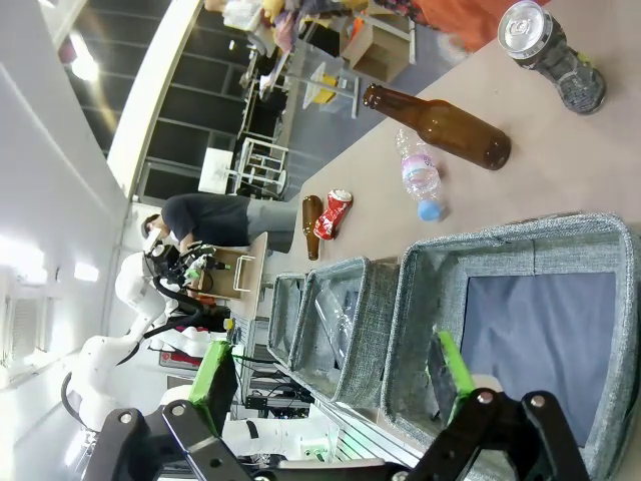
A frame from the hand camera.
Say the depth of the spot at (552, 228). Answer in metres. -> Looks like 0.252 metres.
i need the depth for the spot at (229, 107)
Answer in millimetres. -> Its depth is about 6078 millimetres.
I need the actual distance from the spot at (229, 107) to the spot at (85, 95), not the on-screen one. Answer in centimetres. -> My estimate is 264.4 centimetres.
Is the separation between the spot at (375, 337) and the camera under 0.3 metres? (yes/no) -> No.
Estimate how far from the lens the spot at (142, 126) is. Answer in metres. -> Maybe 5.332 metres.
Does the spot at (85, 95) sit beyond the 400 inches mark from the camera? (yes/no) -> No.
